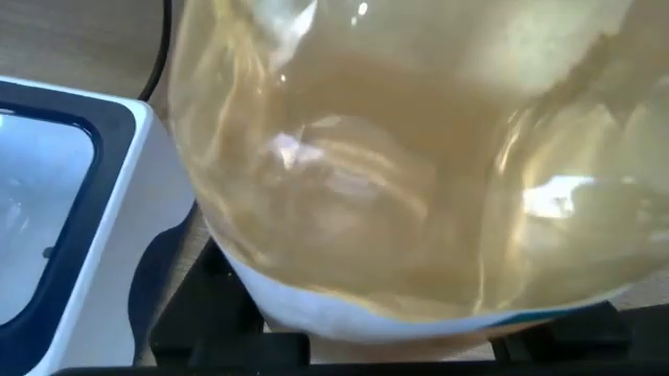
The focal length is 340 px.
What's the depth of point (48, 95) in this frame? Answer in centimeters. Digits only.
14.9
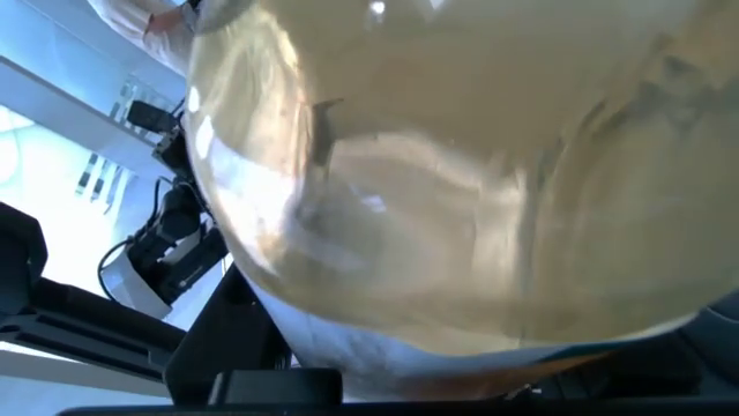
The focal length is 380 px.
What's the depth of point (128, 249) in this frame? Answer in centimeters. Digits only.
59.9
